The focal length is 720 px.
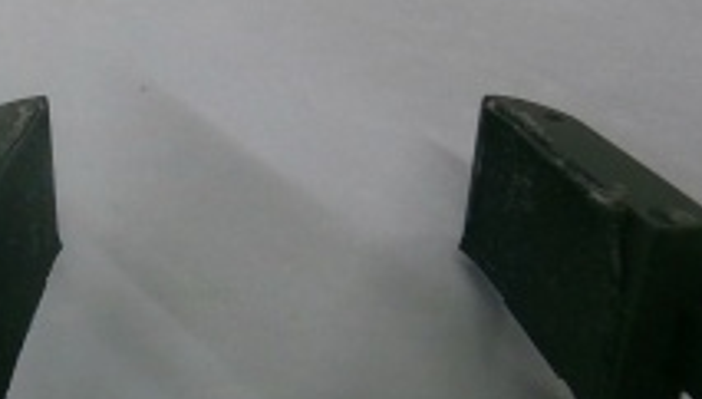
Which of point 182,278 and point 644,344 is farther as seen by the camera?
point 182,278

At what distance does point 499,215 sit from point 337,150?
34 millimetres

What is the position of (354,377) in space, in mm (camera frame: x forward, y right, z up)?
(105, 0, -25)

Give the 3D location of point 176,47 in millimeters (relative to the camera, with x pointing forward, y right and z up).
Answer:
(124, -31, 27)

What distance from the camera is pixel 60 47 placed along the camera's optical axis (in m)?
0.125

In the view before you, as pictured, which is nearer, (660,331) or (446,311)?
(660,331)

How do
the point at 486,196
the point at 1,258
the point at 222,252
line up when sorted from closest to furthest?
the point at 1,258, the point at 486,196, the point at 222,252

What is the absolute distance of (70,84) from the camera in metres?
0.123

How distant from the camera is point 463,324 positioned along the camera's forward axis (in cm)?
10.7

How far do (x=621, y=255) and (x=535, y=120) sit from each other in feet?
0.068

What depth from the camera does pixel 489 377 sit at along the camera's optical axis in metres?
0.105

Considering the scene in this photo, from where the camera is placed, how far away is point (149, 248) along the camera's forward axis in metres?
0.112

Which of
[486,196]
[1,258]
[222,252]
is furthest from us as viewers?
[222,252]

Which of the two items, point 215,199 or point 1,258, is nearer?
point 1,258

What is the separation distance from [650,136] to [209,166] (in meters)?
0.067

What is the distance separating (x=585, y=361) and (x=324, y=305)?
0.041 metres

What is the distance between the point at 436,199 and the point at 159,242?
0.143ft

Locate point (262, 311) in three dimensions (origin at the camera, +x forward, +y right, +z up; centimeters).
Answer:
(10.8, -1.4, -1.7)

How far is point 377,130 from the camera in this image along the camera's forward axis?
11.7 cm

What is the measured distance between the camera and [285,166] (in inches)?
4.56

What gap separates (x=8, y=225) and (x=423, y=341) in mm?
60

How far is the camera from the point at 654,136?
0.380 ft

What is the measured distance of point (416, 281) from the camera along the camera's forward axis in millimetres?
109
